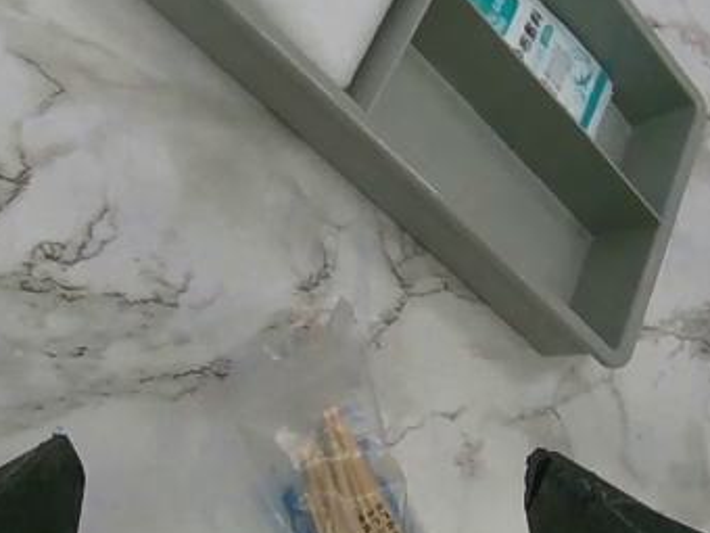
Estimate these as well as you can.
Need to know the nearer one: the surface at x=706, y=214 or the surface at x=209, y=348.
surface at x=209, y=348
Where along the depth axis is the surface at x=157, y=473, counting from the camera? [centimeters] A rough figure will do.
24
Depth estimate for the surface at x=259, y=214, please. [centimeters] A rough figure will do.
27
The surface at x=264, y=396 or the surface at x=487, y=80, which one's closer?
surface at x=264, y=396
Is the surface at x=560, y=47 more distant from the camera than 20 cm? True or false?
true
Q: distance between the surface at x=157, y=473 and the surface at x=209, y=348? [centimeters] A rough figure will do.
4
